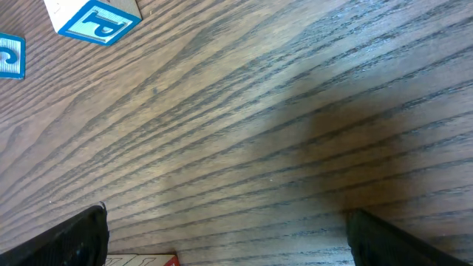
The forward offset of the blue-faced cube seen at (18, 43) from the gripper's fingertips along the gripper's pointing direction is 0.110 m.
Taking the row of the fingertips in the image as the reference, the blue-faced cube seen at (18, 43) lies above it.
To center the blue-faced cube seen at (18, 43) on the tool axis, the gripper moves 0.157 m to the left and 0.058 m up.
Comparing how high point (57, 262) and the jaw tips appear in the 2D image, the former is lower.
